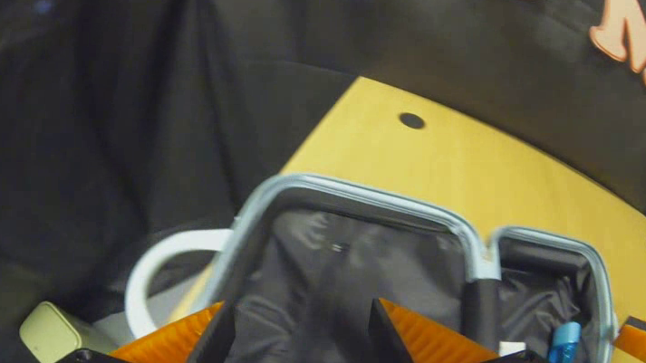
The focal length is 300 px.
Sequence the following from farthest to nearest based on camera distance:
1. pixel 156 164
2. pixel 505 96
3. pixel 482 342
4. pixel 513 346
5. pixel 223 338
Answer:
pixel 156 164, pixel 505 96, pixel 513 346, pixel 482 342, pixel 223 338

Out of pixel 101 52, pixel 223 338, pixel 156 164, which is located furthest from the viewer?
pixel 156 164

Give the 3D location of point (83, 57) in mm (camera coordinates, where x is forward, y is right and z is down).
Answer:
(345, -431, -266)

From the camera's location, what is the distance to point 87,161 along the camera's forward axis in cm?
45.9

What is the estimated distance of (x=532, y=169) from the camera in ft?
1.619

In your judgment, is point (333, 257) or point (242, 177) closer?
point (333, 257)

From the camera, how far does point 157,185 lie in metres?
0.694

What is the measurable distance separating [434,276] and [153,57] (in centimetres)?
66.5

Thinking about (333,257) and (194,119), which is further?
(194,119)

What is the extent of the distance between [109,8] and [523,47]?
790 millimetres

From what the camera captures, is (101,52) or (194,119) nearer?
(101,52)

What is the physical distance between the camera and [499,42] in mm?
427

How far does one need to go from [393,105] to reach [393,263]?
42.0 cm

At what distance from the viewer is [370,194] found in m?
0.287

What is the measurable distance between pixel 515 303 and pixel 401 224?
195mm

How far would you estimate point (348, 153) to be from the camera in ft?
1.447

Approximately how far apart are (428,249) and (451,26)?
1.582ft

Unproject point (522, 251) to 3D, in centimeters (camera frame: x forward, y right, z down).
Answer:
(27.9, 24.1, 9.2)

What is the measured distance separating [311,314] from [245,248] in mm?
86

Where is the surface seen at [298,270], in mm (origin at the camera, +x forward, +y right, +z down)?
(252, -22, 92)

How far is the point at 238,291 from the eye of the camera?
0.709 feet

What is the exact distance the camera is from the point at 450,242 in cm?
27.2

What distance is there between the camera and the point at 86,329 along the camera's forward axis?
1.591 feet
